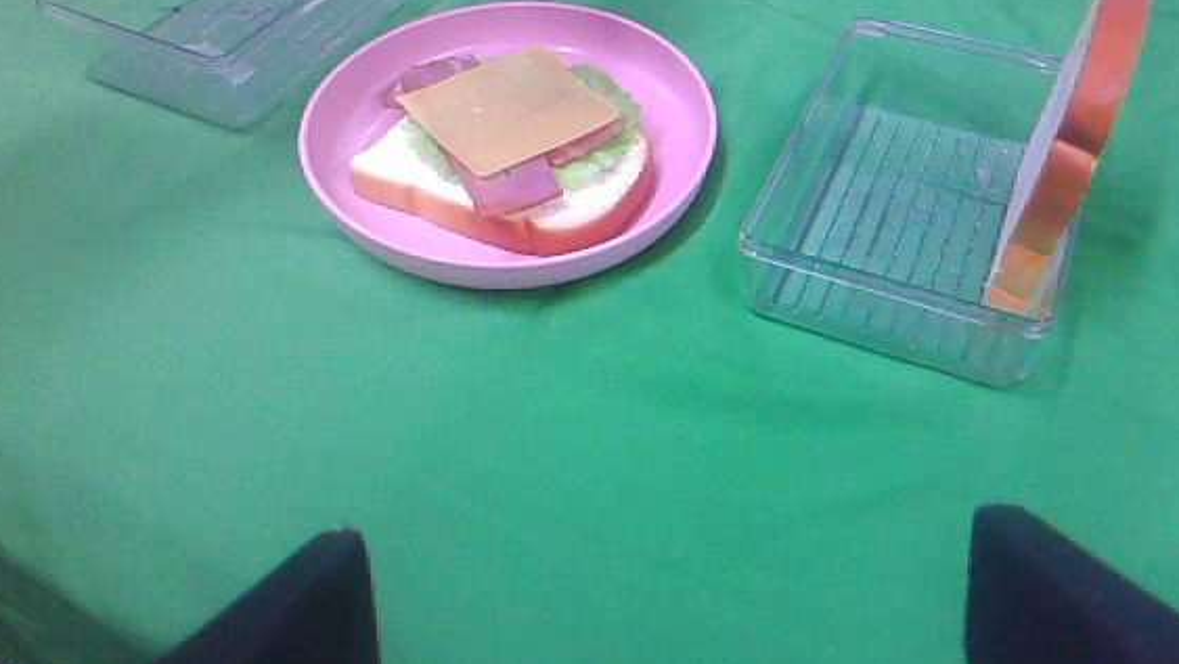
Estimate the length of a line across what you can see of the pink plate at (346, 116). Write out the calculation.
Real span ≈ 20.1 cm
Edge pixels: (300, 145), (713, 145)
Span in the image = 713 − 300 = 413 px
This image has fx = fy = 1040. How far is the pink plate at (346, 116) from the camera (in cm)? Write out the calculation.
Distance from the camera = focal length × real span / span in the image = 1040 × 20.1 / 413 = 50.6 cm
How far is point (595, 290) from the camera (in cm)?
48.5
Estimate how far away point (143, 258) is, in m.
0.498
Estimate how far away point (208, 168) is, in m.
0.540
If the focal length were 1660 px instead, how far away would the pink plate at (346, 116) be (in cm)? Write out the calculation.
Distance from the camera = focal length × real span / span in the image = 1660 × 20.1 / 413 = 80.8 cm
